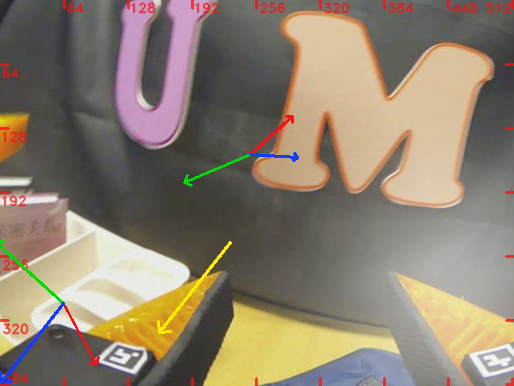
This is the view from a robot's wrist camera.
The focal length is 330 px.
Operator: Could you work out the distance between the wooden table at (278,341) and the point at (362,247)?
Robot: roughly 10.2 inches
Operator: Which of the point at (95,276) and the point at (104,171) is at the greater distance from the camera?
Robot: the point at (104,171)
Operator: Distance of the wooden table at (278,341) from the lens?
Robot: roughly 22.4 inches
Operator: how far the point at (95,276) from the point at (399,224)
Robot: roughly 18.8 inches
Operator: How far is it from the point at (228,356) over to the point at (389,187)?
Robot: roughly 16.9 inches
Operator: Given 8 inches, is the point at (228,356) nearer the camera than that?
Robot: no
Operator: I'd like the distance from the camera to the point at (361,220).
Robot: roughly 21.3 inches
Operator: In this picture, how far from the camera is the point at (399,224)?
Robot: roughly 20.8 inches
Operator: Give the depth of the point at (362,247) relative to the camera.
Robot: roughly 22.1 inches
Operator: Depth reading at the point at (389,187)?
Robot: roughly 19.9 inches
